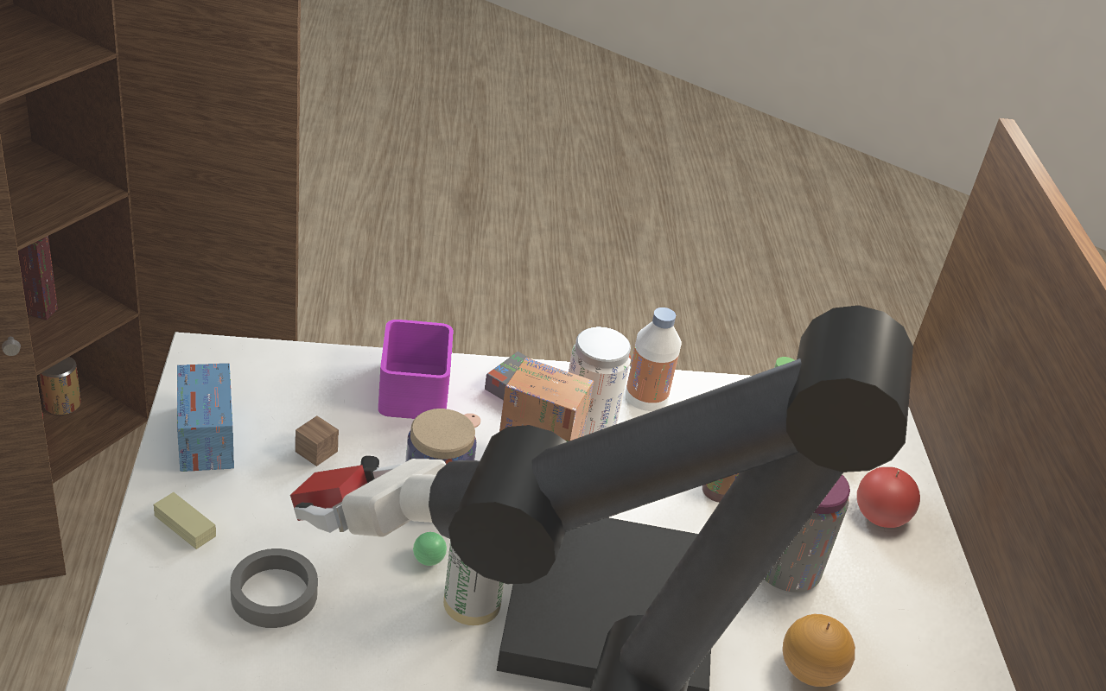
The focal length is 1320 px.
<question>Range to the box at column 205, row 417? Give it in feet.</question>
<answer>5.3</answer>
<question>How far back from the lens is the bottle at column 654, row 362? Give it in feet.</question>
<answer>5.9</answer>
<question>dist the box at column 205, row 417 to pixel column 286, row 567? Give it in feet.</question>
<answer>0.7</answer>
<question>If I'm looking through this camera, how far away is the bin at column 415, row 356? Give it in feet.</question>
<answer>6.0</answer>
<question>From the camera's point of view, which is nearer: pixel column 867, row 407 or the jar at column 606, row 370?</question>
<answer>pixel column 867, row 407</answer>
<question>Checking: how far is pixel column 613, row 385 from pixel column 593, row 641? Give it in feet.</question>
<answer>1.2</answer>
